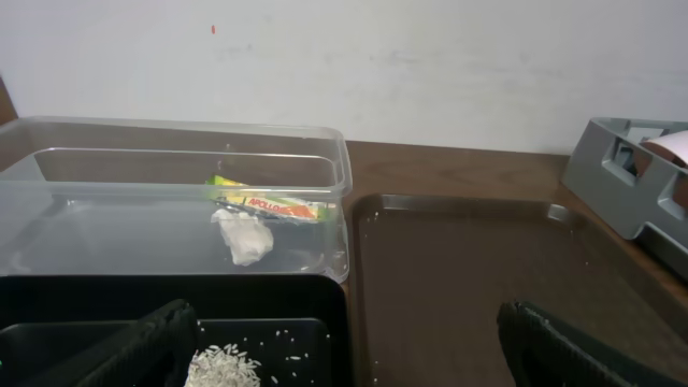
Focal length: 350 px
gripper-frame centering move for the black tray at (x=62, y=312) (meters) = 0.218 left, 0.127 down
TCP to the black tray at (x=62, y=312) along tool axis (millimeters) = 128
